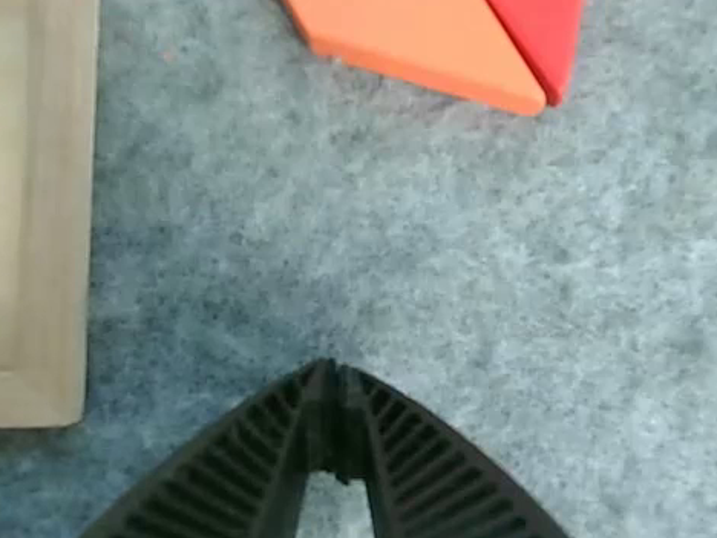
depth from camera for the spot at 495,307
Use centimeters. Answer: 13.7 cm
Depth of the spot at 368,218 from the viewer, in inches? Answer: 5.5 in
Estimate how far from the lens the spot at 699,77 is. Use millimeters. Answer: 142 mm
